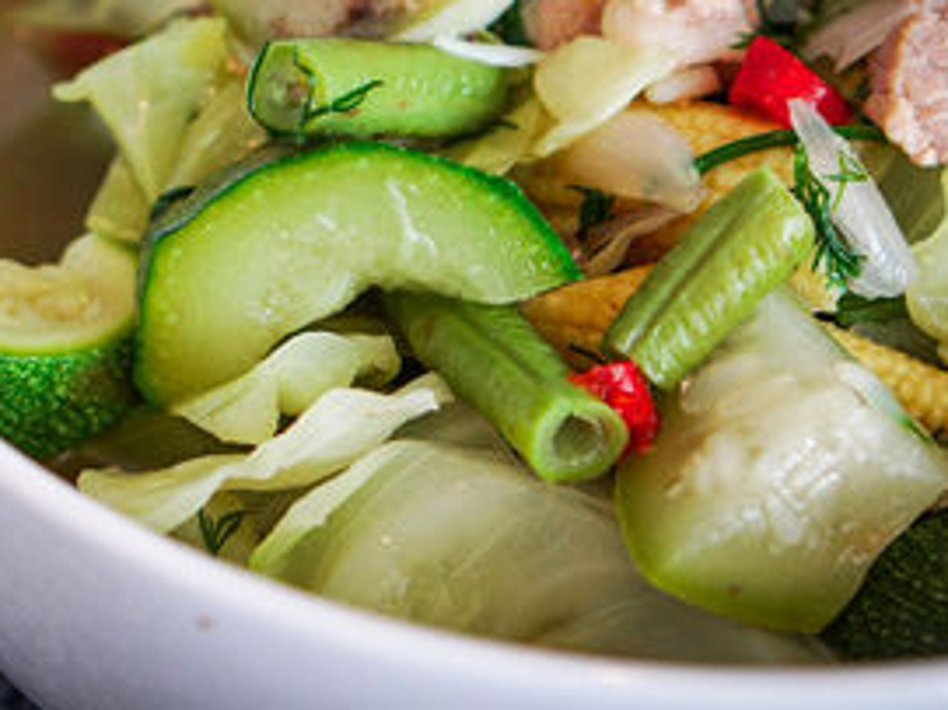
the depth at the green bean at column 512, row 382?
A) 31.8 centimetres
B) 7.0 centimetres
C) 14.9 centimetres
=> A) 31.8 centimetres
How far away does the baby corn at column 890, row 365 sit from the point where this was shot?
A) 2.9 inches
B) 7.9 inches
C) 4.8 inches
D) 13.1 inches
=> D) 13.1 inches
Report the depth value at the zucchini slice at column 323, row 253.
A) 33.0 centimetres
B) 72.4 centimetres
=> A) 33.0 centimetres
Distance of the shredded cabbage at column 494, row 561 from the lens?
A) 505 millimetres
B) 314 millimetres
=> B) 314 millimetres
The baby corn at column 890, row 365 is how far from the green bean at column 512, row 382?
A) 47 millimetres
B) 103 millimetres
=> A) 47 millimetres
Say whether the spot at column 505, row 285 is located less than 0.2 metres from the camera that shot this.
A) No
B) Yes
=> A) No
